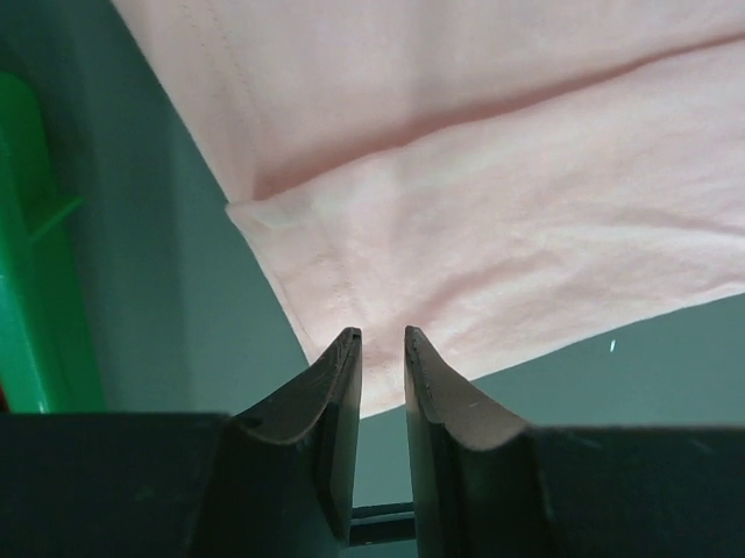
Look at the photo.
Align with the shirt seen at (524, 209): left or right?

Right.

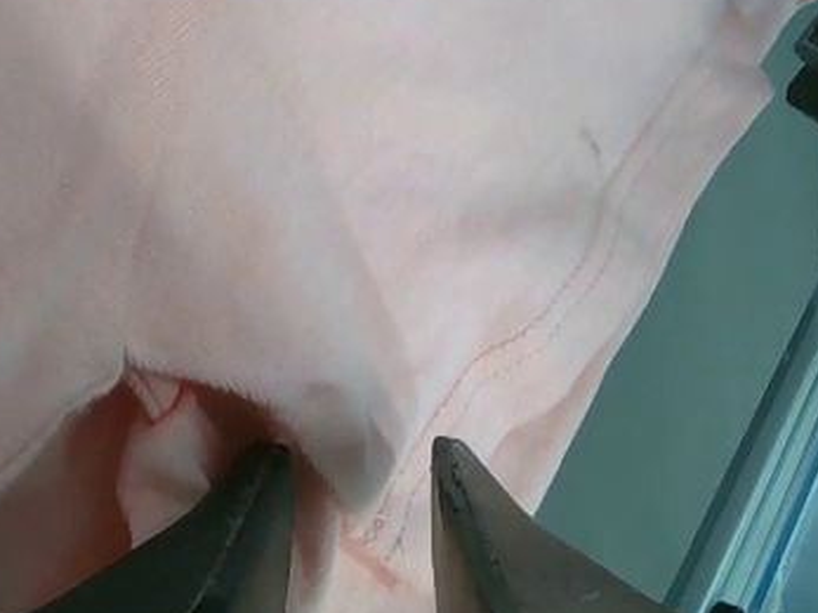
Align with the shirt seen at (57, 60): left or right?

Left.

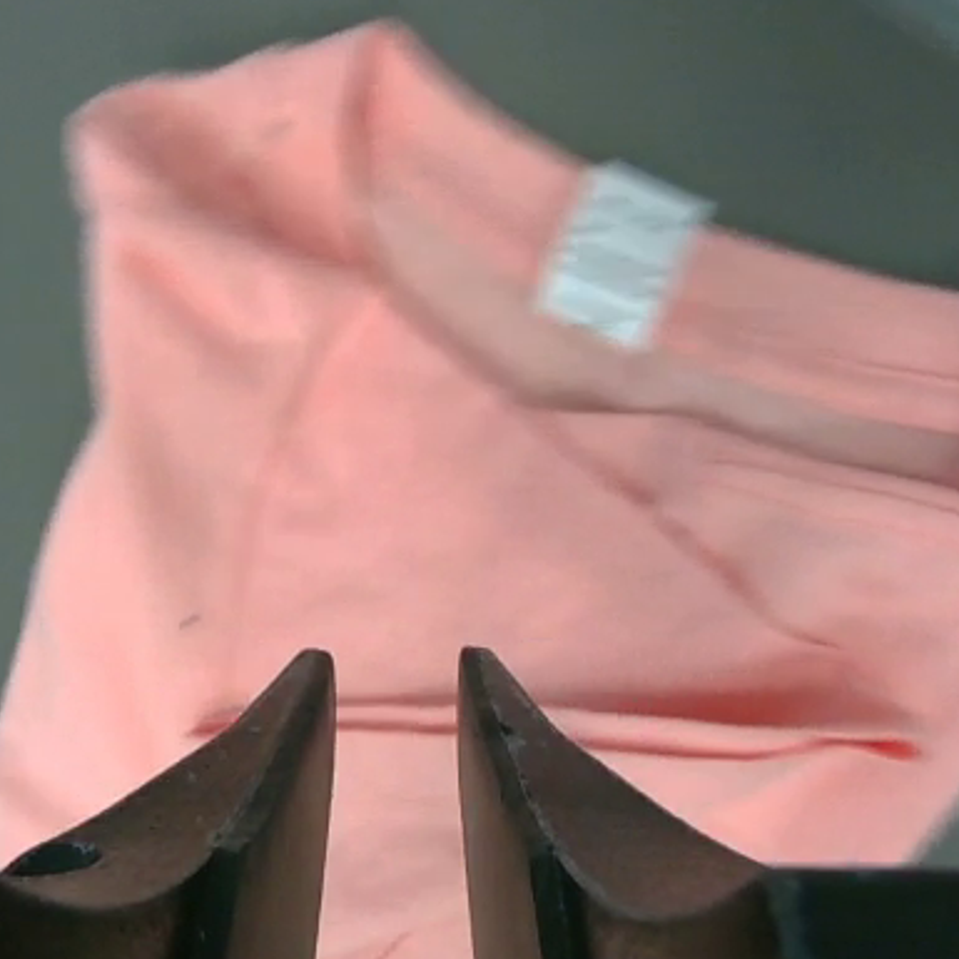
Align with the white neck label seen at (618, 252): left or right?

Right.

